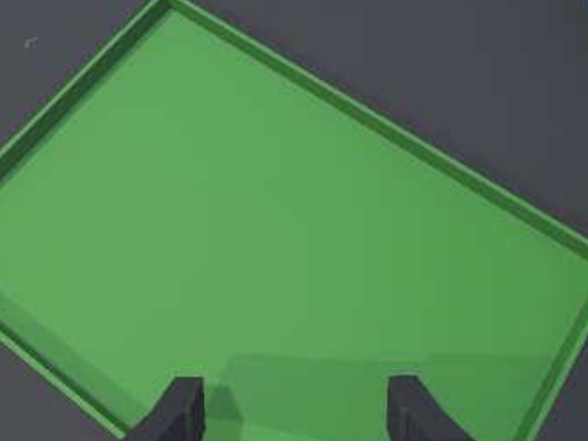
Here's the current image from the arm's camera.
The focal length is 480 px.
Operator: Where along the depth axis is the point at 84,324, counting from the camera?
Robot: 6.5 inches
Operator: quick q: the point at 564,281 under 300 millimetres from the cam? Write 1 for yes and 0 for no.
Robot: 1
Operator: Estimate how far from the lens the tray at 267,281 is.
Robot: 6.8 inches
